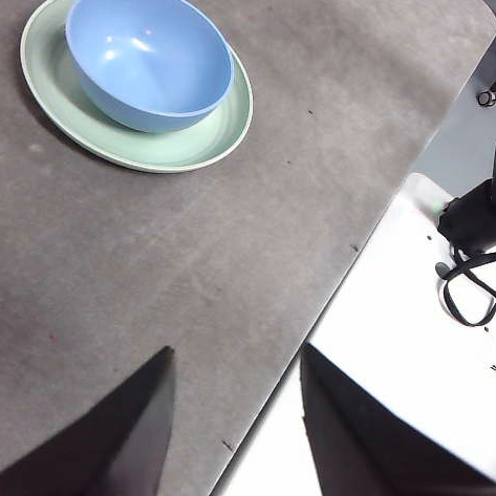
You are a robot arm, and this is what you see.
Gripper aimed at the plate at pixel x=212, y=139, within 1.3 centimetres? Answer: No.
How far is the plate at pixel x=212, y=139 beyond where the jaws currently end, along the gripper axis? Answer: 33.9 centimetres.
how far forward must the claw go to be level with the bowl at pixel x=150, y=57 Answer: 37.1 centimetres.
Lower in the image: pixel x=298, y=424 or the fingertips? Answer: Pixel x=298, y=424.
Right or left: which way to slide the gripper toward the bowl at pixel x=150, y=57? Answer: Left.
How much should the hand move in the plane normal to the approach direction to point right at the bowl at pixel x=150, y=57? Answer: Left by 8.4 centimetres / up by 7.9 centimetres.
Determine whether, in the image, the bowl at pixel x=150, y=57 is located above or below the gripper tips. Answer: Above.
